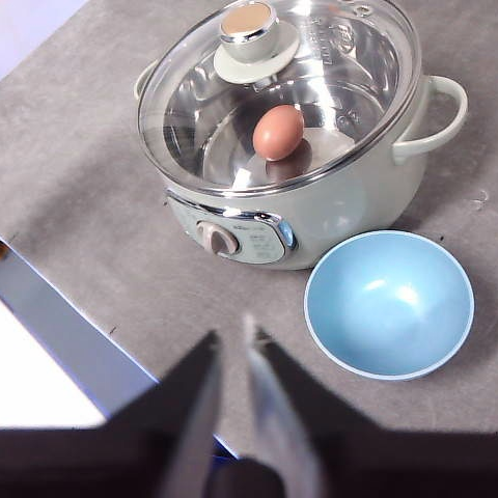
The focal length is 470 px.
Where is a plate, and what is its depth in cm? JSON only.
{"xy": [388, 303], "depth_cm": 39.4}
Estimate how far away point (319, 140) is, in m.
0.498
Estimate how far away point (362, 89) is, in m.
0.448
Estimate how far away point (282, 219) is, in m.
0.359
